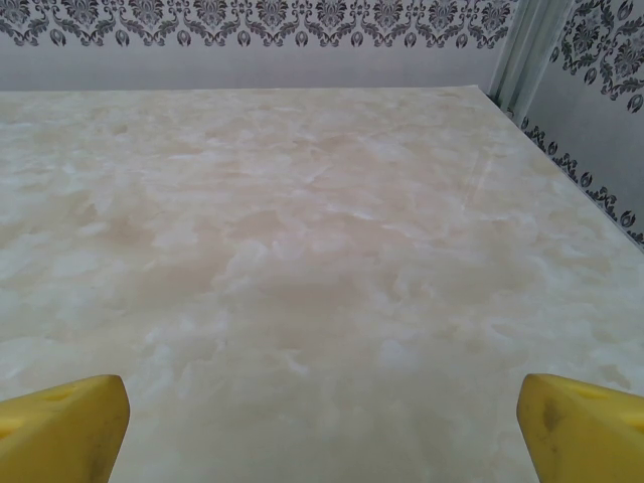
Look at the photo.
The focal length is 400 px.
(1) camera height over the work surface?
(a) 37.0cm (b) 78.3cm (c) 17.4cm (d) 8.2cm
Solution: c
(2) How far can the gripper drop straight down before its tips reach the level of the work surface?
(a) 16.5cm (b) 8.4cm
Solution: b
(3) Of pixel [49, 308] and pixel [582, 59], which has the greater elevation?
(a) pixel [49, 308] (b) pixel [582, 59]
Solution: b
